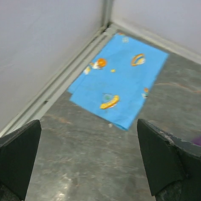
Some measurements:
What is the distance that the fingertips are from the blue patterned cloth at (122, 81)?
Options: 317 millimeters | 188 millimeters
317 millimeters
